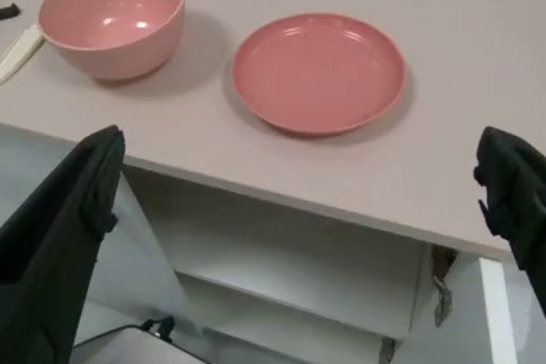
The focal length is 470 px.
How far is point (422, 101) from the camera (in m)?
0.447
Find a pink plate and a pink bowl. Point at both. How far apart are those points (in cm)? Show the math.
Pink plate: pixel (319, 71), depth ~ 48.4 cm
Pink bowl: pixel (111, 19), depth ~ 52.2 cm
Offset across the image ~ 23.5 cm
Depth offset = 52.2 - 48.4 = 3.8 cm
Straight-line distance = sqrt(offset across the image**2 + depth offset**2) = sqrt(23.5**2 + 3.8**2) = 23.8 cm
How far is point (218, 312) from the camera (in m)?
0.977
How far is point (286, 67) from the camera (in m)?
0.489
